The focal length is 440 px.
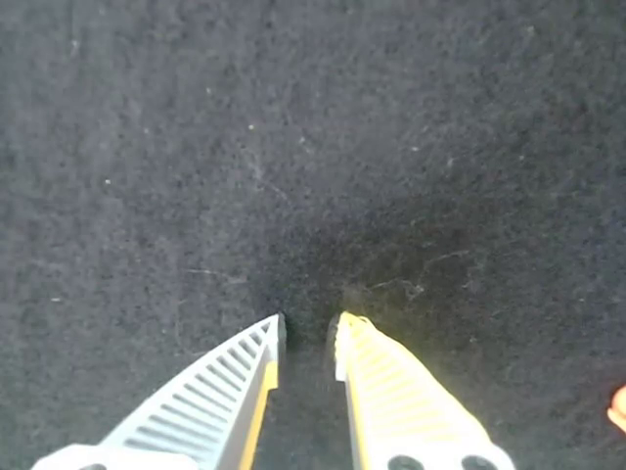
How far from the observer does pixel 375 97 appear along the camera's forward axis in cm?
10.8

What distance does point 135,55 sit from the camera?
0.352 feet

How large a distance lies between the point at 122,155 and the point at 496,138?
0.315 ft

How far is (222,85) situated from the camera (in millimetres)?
109

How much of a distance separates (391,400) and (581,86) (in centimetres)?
8.3

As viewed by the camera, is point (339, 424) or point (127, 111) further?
point (339, 424)

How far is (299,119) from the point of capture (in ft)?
0.365

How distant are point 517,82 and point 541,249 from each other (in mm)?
46

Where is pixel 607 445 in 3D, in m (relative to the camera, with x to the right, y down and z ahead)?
(0.108, 0.076, 0.155)

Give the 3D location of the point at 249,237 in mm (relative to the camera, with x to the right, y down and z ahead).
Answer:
(-15, 2, 127)

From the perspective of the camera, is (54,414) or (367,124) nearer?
(367,124)

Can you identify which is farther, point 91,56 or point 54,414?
point 54,414

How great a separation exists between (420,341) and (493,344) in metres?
0.023

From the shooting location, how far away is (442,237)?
0.402ft

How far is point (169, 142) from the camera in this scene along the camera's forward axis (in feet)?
0.382

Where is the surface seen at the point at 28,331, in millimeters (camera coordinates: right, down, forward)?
(-91, 33, 148)

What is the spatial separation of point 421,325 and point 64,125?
4.55 inches

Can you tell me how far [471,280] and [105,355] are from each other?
12.1 centimetres

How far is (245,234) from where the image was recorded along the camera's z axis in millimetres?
126

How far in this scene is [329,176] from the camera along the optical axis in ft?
0.384

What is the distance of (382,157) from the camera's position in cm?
11.4
